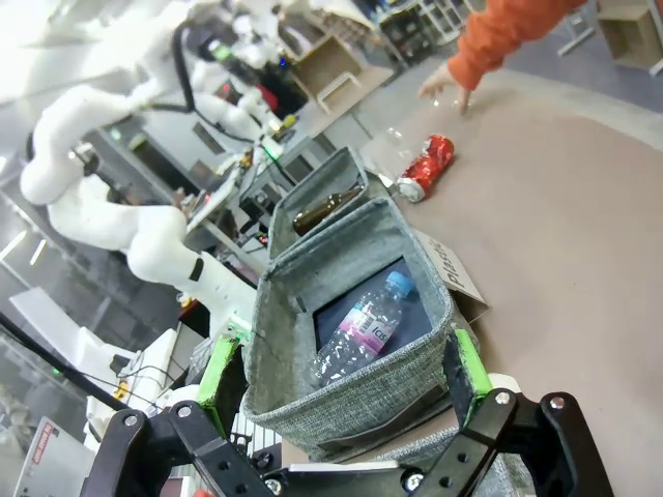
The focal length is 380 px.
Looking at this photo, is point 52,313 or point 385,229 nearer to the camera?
point 385,229

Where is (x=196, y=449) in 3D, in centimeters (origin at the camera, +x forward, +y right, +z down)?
(8.3, -3.5, 4.9)

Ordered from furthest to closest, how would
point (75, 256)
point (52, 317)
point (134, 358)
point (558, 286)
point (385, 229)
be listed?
point (75, 256) > point (134, 358) > point (52, 317) > point (385, 229) > point (558, 286)

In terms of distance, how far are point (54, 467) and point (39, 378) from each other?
206.7 cm

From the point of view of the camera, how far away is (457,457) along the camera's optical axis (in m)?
0.079

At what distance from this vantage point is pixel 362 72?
7.762ft

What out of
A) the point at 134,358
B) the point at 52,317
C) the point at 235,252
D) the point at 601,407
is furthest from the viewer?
the point at 235,252

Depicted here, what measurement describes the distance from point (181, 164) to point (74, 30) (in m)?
3.308

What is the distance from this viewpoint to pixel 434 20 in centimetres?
433.4

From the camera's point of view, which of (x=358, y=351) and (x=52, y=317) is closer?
(x=358, y=351)

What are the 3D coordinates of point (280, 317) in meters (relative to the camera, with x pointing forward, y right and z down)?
(0.515, -0.072, 0.084)

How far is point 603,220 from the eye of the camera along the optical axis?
0.328 meters

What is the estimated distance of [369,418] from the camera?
0.312 metres

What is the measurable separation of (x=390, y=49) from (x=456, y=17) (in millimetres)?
1088

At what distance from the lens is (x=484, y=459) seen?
0.252ft

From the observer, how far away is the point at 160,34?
25.13 inches

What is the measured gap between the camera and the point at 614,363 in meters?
0.237

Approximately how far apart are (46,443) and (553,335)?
46.82 inches

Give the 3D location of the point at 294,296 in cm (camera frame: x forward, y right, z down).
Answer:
(57.3, -5.8, 6.1)

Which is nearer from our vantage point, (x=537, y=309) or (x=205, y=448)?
(x=205, y=448)

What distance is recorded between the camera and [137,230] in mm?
809

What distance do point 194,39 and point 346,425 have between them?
70.8cm

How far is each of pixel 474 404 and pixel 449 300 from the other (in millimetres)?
199
